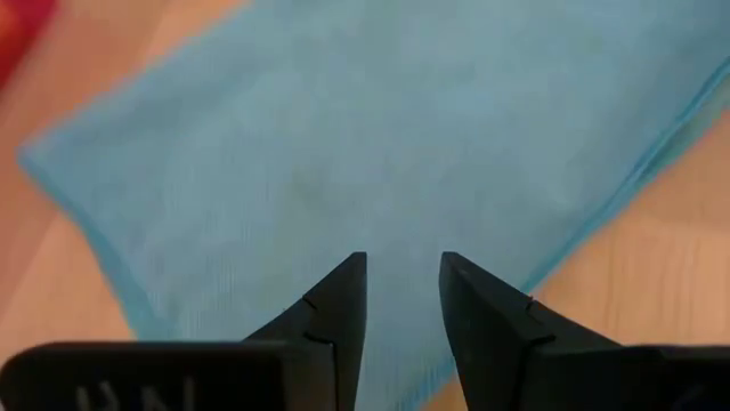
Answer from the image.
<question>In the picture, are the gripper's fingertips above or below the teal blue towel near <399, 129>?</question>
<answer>below</answer>
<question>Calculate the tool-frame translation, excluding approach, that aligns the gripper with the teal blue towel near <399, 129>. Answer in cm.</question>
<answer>0.4 right, 3.1 up</answer>
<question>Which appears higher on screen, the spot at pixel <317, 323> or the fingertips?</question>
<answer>the fingertips</answer>
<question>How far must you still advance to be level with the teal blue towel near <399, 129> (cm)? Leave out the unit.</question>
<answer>7.6</answer>
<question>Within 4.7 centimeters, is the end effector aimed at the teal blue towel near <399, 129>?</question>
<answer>yes</answer>
